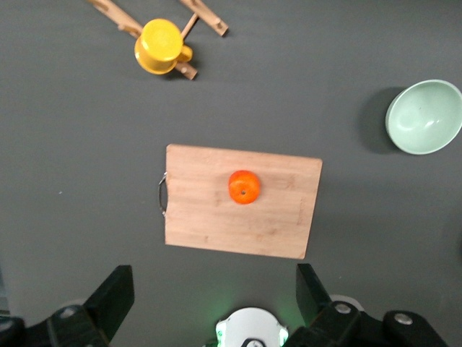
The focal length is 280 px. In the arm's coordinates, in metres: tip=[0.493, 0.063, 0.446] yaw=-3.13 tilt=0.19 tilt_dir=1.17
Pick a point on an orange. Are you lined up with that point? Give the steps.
Orange: pixel (244, 182)
Spot straight below the gripper: (243, 152)
Offset right in the image ≈ 0.003 m
Offset up in the image ≈ -0.051 m
Image right, in the arm's axes = (cos(yaw), sin(yaw)) = (cos(-3.13), sin(-3.13)) = (-1.000, -0.012)
Image up, in the arm's axes = (-sin(yaw), cos(yaw)) = (0.012, -1.000)
Move = offset right · image right + offset up · image up = 0.003 · (-1.000, -0.012) + (-0.051) · (0.012, -1.000) = (-0.004, 0.051) m
Target = tip + move = (0.493, 0.063) + (-0.004, 0.051) = (0.489, 0.114) m
Distance to move = √((-0.004)² + 0.051²) = 0.051 m
Lined up (within 0.02 m)? 0.051 ≥ 0.02, so no
